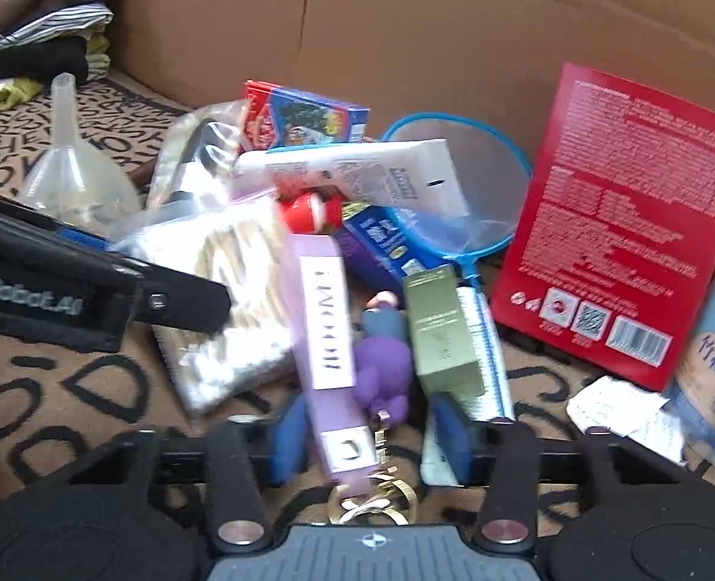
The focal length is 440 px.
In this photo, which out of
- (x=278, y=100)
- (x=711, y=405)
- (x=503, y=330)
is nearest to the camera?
(x=711, y=405)

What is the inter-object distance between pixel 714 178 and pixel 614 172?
50mm

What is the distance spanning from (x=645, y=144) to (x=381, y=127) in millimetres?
187

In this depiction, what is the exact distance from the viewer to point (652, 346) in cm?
17.8

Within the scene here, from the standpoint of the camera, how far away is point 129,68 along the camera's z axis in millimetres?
521

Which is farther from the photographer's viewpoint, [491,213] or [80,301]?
[491,213]

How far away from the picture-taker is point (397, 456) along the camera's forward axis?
0.508ft

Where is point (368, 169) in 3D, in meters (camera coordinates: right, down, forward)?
(0.005, -0.055, 0.200)

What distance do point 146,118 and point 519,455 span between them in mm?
461

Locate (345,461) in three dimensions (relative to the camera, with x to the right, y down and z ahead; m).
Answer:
(-0.004, 0.056, 0.142)

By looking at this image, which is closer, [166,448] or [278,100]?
[166,448]

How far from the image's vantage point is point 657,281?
174mm

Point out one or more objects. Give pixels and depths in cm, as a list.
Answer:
- green box (443, 337): 16.9 cm
- purple lanyard strap (329, 337): 16.0 cm

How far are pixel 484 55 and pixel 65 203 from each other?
255 mm

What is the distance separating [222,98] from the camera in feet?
1.34

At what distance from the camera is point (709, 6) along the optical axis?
144 millimetres

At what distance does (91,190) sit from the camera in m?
0.21

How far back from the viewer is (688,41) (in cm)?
16.2
